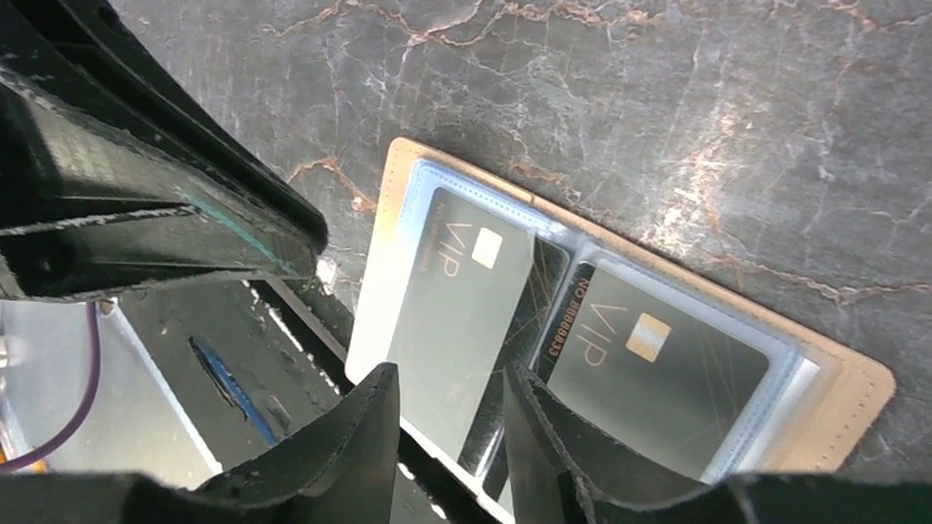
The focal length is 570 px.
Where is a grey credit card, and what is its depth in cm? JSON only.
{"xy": [652, 373], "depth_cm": 14.8}
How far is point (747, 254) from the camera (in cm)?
13.7
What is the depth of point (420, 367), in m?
0.203
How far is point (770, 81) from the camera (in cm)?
13.0
